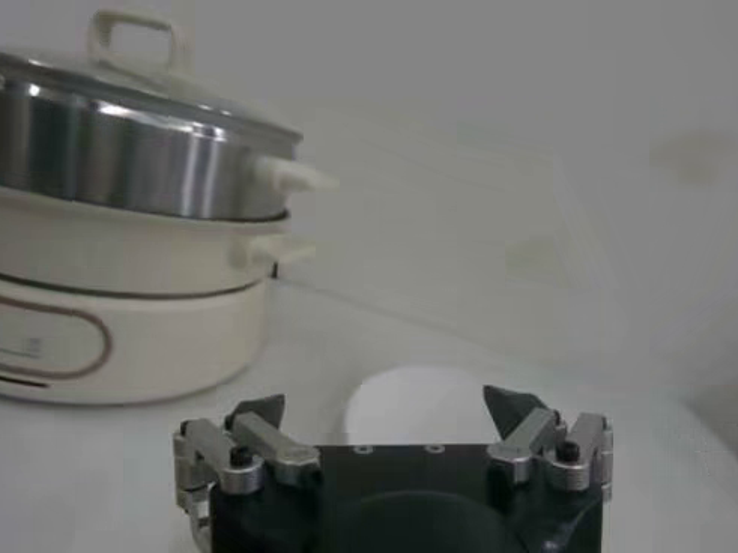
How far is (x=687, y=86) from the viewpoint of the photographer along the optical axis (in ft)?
2.05

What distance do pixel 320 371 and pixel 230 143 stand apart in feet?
0.84

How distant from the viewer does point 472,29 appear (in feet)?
2.20

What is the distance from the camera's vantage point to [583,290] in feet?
2.27

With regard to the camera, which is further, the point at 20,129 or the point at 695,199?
the point at 695,199

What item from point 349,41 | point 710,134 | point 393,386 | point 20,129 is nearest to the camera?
point 20,129

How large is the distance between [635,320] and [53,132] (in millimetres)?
697

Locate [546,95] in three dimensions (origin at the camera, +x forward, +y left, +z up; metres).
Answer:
(0.662, -0.236, 0.240)

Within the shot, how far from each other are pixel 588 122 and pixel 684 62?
0.423ft

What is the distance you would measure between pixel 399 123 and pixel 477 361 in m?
0.35

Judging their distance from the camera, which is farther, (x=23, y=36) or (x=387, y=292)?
(x=23, y=36)

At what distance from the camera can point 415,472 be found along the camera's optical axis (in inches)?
6.05

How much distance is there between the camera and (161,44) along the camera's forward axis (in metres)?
0.78

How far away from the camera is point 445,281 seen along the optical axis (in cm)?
72.7

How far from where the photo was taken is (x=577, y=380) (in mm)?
671

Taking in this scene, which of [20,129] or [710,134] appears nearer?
[20,129]

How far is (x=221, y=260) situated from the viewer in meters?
0.36

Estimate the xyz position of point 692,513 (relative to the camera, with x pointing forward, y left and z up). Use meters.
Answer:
(0.410, -0.272, -0.199)

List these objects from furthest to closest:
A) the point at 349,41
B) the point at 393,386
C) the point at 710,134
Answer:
the point at 349,41 → the point at 710,134 → the point at 393,386

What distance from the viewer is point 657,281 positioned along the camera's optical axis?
0.67 metres

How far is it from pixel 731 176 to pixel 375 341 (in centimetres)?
50.1

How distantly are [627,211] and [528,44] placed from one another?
0.845ft

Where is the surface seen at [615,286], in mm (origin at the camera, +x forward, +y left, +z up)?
(682, -340, -14)
